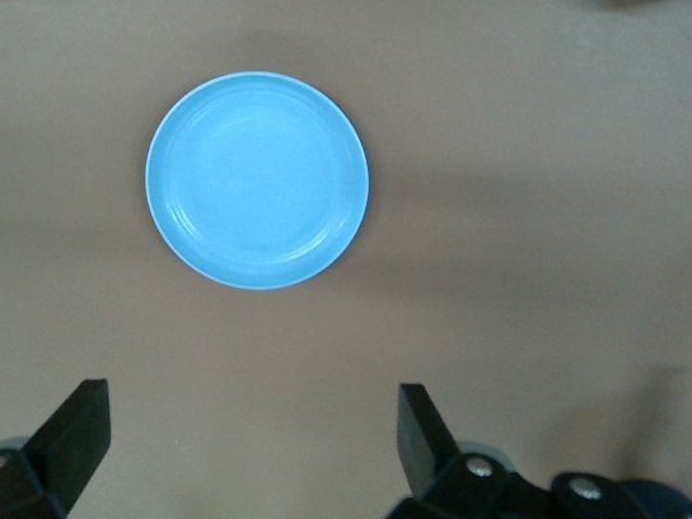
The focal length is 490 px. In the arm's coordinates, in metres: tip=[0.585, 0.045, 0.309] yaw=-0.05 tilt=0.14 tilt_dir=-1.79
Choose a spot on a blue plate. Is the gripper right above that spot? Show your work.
Blue plate: pixel (257, 181)
Going straight down, the gripper lands at: (283, 196)
Offset right in the image ≈ -0.024 m
Offset up in the image ≈ 0.014 m
Image right, in the arm's axes = (cos(yaw), sin(yaw)) = (cos(-0.05), sin(-0.05)) = (0.999, -0.050)
Image up, in the arm's axes = (-sin(yaw), cos(yaw)) = (0.050, 0.999)
Move = offset right × image right + offset up × image up = -0.024 × (0.999, -0.050) + 0.014 × (0.050, 0.999) = (-0.023, 0.015) m
Goal = tip + move = (0.585, 0.045) + (-0.023, 0.015) = (0.562, 0.060) m
Distance to move = √((-0.023)² + 0.015²) = 0.027 m
Lined up (within 0.02 m)? 0.027 ≥ 0.02, so no
